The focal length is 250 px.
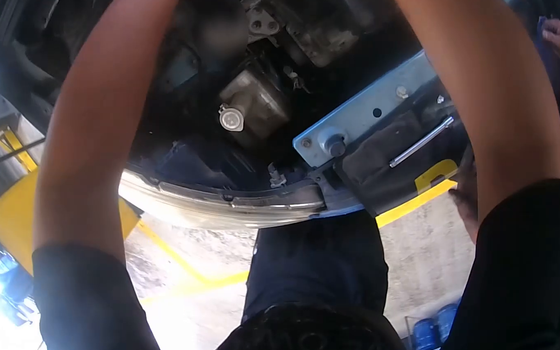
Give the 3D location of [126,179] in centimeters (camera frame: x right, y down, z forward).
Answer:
(-26.1, 0.7, 37.5)

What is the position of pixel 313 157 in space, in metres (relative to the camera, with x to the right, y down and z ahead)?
(0.059, -0.029, 0.441)

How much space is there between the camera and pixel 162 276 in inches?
83.32

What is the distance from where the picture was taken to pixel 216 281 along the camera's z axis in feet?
6.748

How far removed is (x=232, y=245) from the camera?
1.767 metres

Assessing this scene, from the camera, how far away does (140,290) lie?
7.728 feet

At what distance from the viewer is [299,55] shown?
1.638ft

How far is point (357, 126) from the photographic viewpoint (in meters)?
0.400

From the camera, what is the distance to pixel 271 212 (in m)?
0.496

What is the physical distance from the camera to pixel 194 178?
0.413 metres

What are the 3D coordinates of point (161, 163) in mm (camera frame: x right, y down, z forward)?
(-205, -20, 405)

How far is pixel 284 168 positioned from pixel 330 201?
5.03 inches

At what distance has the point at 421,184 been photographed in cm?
43.2
